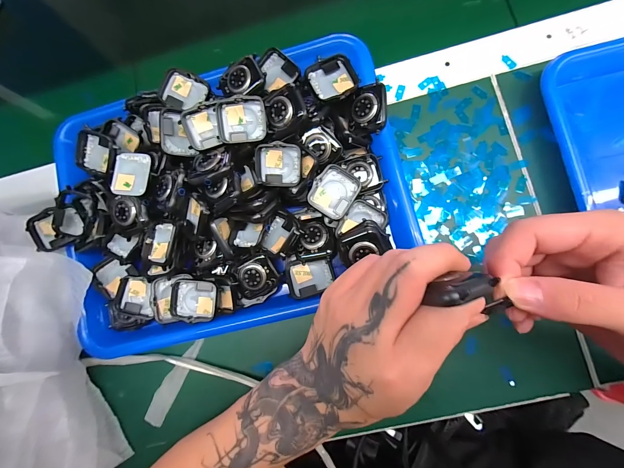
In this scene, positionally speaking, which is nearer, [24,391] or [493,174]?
[24,391]

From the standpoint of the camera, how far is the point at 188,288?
0.268m

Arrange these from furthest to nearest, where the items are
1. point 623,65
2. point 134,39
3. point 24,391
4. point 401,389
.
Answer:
point 134,39, point 623,65, point 24,391, point 401,389

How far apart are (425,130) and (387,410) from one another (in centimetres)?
24.9

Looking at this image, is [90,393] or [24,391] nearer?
[24,391]

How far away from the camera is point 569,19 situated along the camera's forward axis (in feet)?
0.905

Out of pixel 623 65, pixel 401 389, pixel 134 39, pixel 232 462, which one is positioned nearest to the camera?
pixel 401 389

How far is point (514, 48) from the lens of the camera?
0.278m

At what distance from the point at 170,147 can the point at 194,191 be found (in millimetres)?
51

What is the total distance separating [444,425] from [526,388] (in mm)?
100

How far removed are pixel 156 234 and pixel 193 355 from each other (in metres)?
0.126

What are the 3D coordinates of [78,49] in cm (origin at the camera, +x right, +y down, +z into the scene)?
(-85.1, -67.3, 102.8)

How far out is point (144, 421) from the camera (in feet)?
0.915

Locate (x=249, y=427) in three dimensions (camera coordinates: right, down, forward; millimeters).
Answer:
(-43, 133, 193)

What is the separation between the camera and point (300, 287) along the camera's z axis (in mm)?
262

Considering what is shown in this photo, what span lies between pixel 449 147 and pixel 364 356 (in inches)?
8.91

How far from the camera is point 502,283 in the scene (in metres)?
0.150

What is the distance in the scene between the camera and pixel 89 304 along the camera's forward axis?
0.268 m

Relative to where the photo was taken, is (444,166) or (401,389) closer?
(401,389)

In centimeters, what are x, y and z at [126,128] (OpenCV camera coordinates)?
(-18.0, -10.3, 27.4)

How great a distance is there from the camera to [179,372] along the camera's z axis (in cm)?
28.1

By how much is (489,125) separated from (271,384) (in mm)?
300

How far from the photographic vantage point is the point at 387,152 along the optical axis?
0.256 metres
